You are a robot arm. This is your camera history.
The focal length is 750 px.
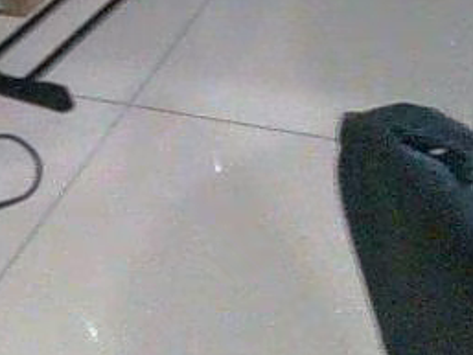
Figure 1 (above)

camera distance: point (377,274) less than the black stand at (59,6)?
Yes.
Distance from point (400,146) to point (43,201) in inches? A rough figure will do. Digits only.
43
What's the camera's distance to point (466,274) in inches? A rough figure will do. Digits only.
3
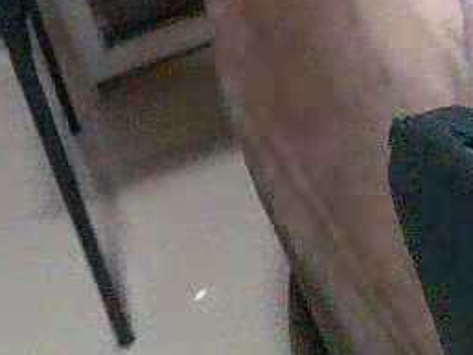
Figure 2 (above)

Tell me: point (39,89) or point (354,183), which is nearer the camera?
point (354,183)
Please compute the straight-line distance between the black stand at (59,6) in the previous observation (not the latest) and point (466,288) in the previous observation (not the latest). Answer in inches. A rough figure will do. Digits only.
61
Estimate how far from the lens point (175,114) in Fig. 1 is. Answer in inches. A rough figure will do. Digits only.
49
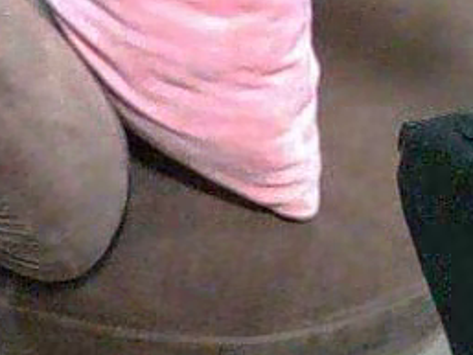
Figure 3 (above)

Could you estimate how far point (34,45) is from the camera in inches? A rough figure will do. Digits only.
16
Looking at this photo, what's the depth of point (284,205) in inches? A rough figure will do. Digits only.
21
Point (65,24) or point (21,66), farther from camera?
point (65,24)
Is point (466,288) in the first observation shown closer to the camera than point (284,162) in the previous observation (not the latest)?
Yes.
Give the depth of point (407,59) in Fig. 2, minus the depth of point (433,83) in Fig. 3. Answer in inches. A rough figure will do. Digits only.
-5
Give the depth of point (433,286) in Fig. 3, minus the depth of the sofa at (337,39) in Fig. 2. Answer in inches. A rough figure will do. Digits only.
-14
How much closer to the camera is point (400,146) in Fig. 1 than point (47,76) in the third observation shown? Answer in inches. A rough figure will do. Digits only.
13
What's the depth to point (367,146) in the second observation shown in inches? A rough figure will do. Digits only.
17
